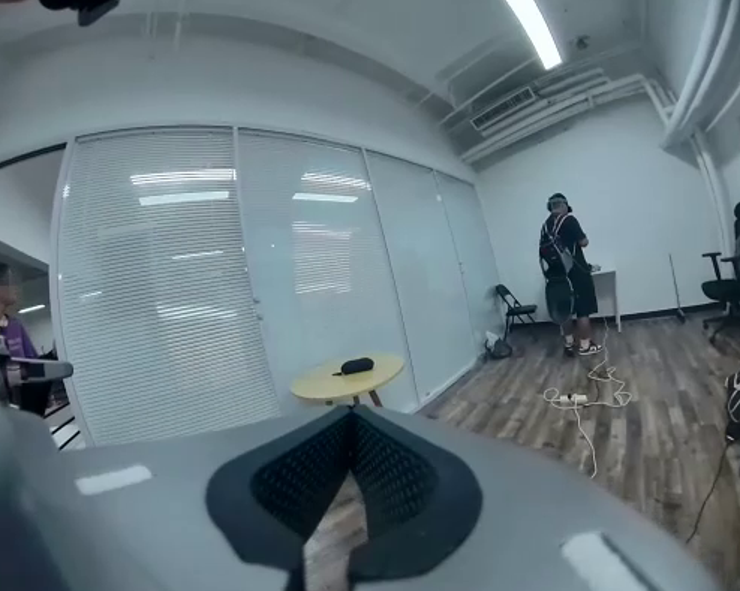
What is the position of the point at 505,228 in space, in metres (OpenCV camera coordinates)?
(2.134, -1.052, 3.236)

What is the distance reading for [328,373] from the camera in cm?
123.2

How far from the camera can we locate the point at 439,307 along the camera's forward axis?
91.32 inches

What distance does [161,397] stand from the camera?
0.839 metres

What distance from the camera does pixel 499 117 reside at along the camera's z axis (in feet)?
8.197

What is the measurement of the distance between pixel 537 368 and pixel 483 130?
3309 mm

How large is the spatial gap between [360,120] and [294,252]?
5.579ft

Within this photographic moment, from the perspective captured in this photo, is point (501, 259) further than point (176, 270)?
Yes

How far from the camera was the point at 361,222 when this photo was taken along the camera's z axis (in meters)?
1.833

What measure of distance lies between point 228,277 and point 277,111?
1.468 metres

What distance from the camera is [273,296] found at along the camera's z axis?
4.307ft

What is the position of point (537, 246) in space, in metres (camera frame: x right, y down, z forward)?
(2.464, -0.724, 2.928)

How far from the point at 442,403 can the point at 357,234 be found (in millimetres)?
1770

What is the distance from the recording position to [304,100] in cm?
165.0

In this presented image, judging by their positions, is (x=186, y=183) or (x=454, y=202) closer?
(x=186, y=183)

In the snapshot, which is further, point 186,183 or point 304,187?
point 304,187

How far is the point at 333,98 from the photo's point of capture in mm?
1856
